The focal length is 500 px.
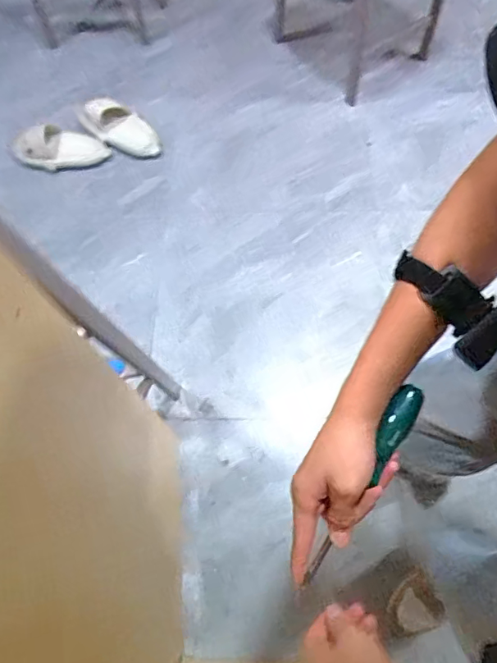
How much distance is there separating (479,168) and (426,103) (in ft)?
4.253

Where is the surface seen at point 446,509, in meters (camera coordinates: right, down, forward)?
(0.446, 0.401, 1.104)

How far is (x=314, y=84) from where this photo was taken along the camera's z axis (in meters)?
1.558

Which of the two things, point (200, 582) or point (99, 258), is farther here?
point (99, 258)

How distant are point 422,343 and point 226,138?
4.202 feet

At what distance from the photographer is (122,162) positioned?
148.4cm

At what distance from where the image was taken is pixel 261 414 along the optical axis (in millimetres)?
1197

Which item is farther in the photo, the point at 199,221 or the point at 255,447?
the point at 199,221

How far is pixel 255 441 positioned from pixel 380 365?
0.785 m

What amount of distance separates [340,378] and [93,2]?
5.255ft

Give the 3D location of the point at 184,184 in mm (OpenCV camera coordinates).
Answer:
(-188, -437, 1477)

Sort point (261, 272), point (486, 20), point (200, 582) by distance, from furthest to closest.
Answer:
point (486, 20) > point (261, 272) > point (200, 582)

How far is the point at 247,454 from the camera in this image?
3.745ft

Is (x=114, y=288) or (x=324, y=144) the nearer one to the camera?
(x=114, y=288)

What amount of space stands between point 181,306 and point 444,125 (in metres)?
0.950

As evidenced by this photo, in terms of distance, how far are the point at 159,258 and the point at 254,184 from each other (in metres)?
0.351

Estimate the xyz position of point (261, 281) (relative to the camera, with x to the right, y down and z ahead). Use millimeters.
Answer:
(35, -133, 1323)

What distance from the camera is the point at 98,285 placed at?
1.318 meters

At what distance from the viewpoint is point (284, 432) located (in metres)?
1.167

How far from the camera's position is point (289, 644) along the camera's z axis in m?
1.016

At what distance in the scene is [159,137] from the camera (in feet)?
5.155

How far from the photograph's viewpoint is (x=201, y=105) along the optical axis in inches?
61.44

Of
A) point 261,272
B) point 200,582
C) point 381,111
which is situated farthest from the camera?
point 381,111
